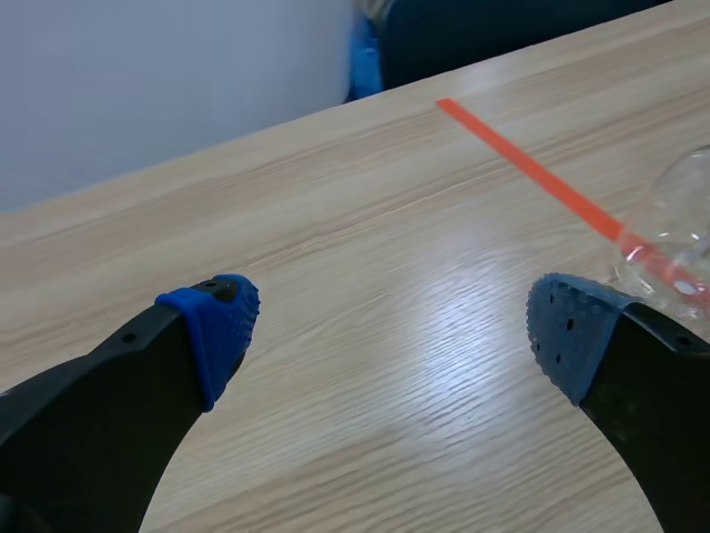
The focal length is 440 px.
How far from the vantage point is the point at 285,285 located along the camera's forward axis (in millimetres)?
336

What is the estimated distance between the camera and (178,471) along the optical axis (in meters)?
0.249

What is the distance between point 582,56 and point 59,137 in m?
0.754

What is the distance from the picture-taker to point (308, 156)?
1.496 feet

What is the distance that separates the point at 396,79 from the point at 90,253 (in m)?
0.418

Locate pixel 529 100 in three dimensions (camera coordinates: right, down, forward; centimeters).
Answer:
(18.8, -19.3, 47.6)

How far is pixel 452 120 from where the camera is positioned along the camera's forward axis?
0.466m

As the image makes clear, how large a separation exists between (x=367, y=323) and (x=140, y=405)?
22.6 centimetres

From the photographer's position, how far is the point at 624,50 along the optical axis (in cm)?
52.7

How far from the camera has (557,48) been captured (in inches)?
21.86

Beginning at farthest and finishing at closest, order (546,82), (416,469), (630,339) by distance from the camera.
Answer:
(546,82)
(416,469)
(630,339)

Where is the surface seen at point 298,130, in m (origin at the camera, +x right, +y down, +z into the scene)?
(-0.068, -0.166, 0.496)

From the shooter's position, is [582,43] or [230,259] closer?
[230,259]

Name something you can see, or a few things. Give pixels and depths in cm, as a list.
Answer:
- flask (679, 221): 26.3 cm

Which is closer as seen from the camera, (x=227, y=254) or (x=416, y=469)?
(x=416, y=469)

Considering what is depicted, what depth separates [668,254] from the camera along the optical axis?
30.2cm

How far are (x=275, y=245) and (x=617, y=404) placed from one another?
0.309 m

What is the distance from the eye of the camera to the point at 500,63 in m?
0.546
